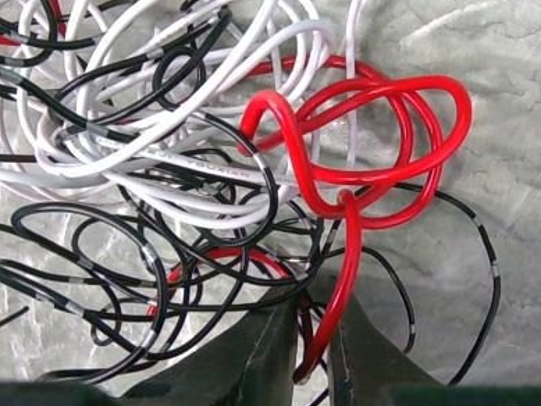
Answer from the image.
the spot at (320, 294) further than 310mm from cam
Nope
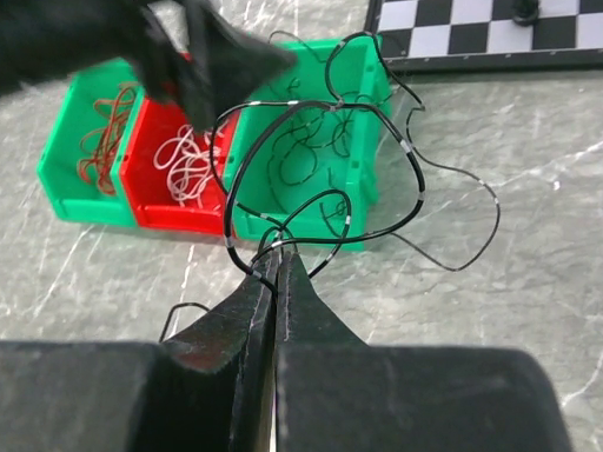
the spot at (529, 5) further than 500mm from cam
Nope
